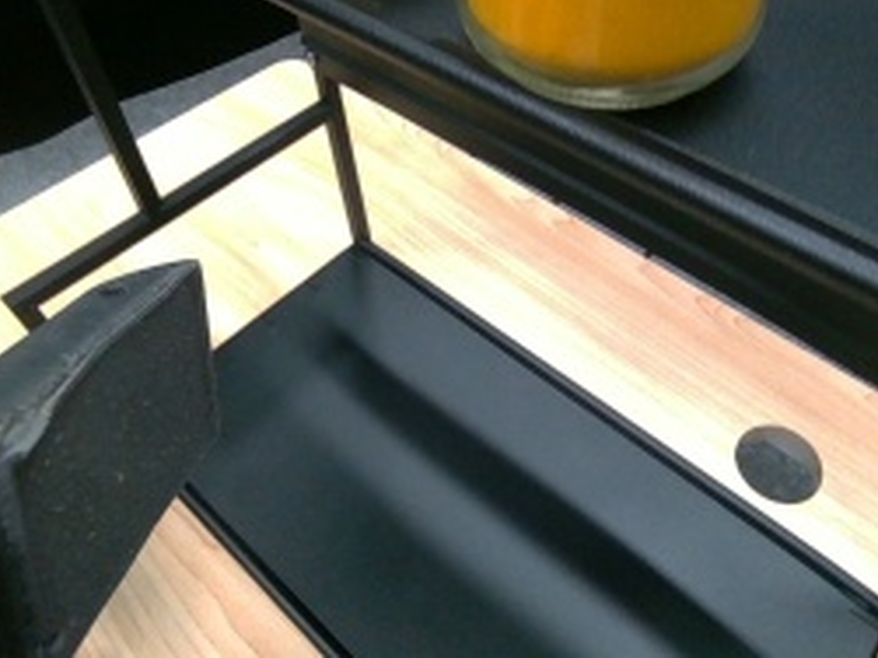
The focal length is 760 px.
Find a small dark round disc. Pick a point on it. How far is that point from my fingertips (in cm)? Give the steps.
Where the fingertips would meet: at (555, 282), depth ≈ 11.2 cm
Small dark round disc: at (778, 460), depth ≈ 41.8 cm
Ahead = object depth - fingertip depth = 41.8 - 11.2 = 30.6 cm
Right of the fingertips ≈ 14.7 cm
Down from the fingertips ≈ 11.6 cm
Straight-line distance = √(ahead² + right² + down²) = √(30.6² + 14.7² + 11.6²) = 35.9 cm
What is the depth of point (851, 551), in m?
0.384
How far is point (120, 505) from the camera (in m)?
0.072
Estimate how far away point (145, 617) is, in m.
0.354
